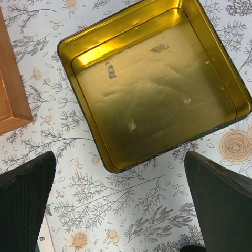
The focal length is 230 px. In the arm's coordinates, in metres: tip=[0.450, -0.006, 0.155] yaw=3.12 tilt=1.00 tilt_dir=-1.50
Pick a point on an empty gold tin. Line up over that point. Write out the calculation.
Empty gold tin: pixel (217, 63)
Spot straight below the gripper: (138, 156)
Error right in the image ≈ 0.099 m
Error up in the image ≈ 0.110 m
Image right, in the arm's axes = (cos(yaw), sin(yaw)) = (cos(3.12), sin(3.12)) = (-1.000, 0.022)
Image up, in the arm's axes = (-sin(yaw), cos(yaw)) = (-0.022, -1.000)
Move = error right × image right + error up × image up = 0.099 × (-1.000, 0.022) + 0.110 × (-0.022, -1.000) = (-0.101, -0.108) m
Target = tip + move = (0.450, -0.006) + (-0.101, -0.108) = (0.349, -0.114) m
Length of the move = √((-0.101)² + (-0.108)²) = 0.148 m
Lined up before the move (within 0.02 m)? 0.148 ≥ 0.02, so no
